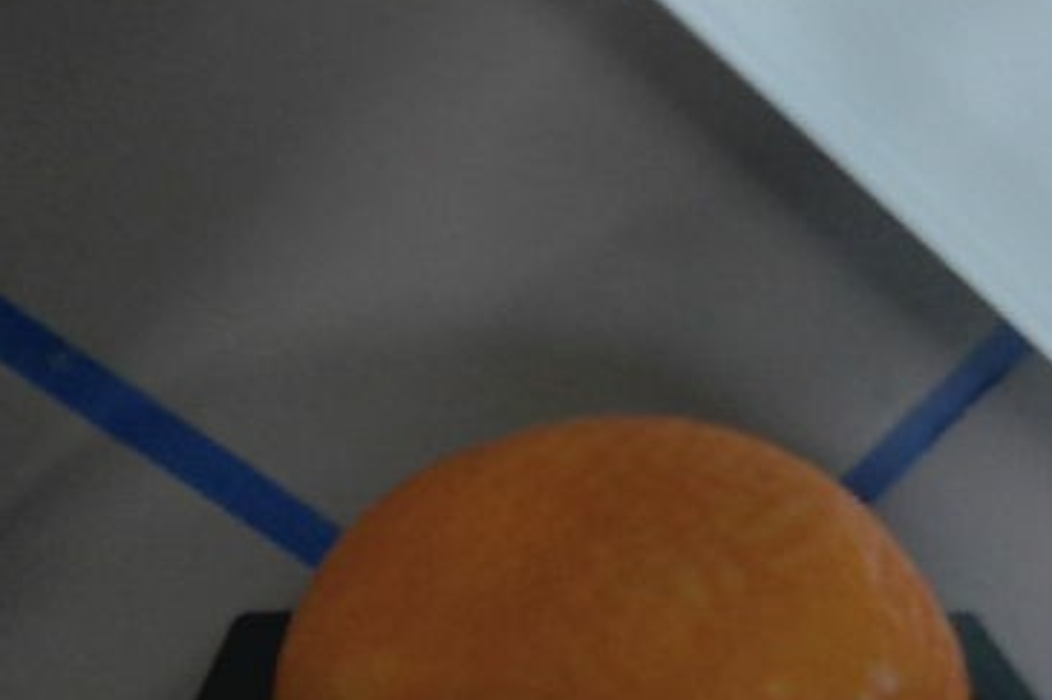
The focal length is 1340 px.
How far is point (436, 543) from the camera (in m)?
0.14
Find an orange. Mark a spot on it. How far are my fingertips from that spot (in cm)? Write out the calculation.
Where the fingertips would meet: at (595, 677), depth ≈ 16.0 cm
Orange: at (615, 652), depth ≈ 12.6 cm
Ahead = object depth - fingertip depth = 12.6 - 16.0 = -3.4 cm
Right of the fingertips ≈ -0.1 cm
Down from the fingertips ≈ -1.5 cm
Straight-line distance = sqrt(ahead^2 + right^2 + down^2) = sqrt((-3.4)^2 + (-0.1)^2 + (-1.5)^2) = 3.7 cm
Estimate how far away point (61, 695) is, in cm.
25.2
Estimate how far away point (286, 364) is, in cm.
24.2
